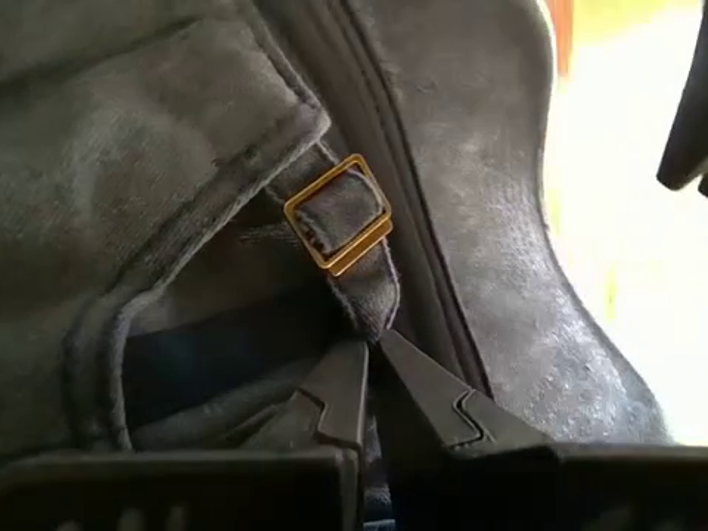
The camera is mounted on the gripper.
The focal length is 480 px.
Looking through the camera, the spot at pixel (189, 429) is about 9.6 cm away.
The depth of the spot at pixel (524, 303) exceeds that of the spot at pixel (221, 114) by 3.1 cm.
The brass buckle at (344, 217) has a depth from the camera of 10.3 cm.
Seen from the camera, the spot at pixel (542, 123) lies at a depth of 14.7 cm.
The nearer to the camera, of the spot at pixel (279, 90) and the spot at pixel (431, 112), is the spot at pixel (279, 90).
The distance between the lens and the spot at pixel (28, 56) is 9.4 cm.
A string stretched from the spot at pixel (542, 123) to the brass buckle at (344, 217) would measure 8.0 cm.
A string stretched from the spot at pixel (279, 90) to the spot at pixel (431, 112) would measure 4.6 cm.
